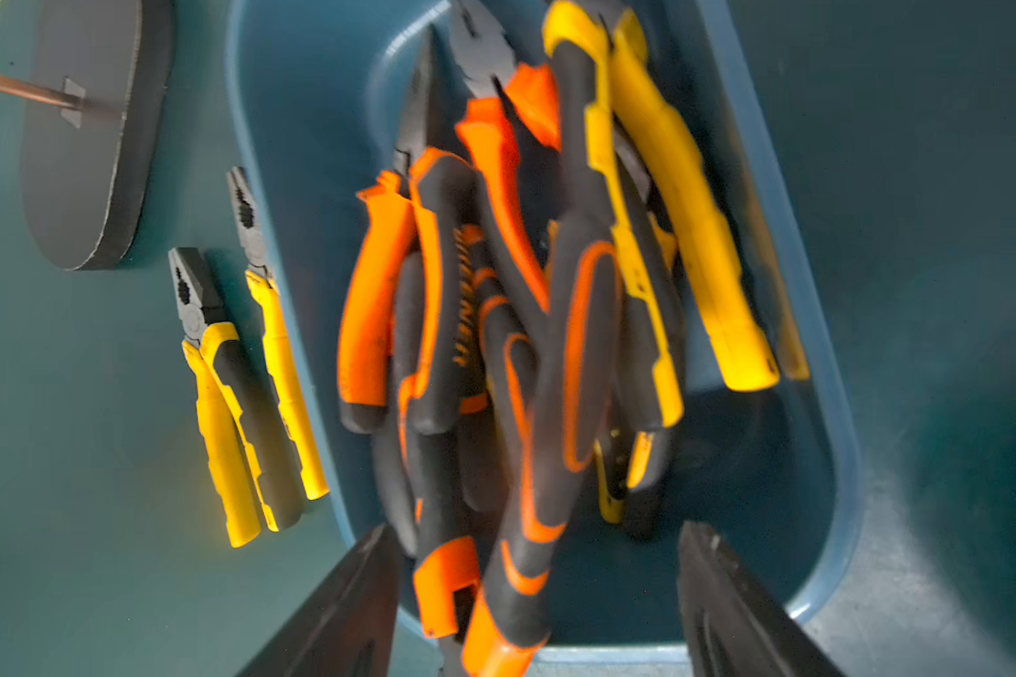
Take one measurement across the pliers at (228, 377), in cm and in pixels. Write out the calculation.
Real size ≈ 16.8 cm
Edges: (197, 250), (265, 522)
Size in pixels = sqrt((265 - 197)^2 + (522 - 250)^2) = 280 px
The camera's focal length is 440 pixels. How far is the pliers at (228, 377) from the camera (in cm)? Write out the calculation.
Distance from the camera = focal length * real size / size in pixels = 440 * 16.8 / 280 = 26.4 cm
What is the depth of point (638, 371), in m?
0.122
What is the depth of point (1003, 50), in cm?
13.9
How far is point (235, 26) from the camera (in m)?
0.166
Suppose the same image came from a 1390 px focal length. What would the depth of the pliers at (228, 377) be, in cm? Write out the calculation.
Distance from the camera = focal length * real size / size in pixels = 1390 * 16.8 / 280 = 83.4 cm
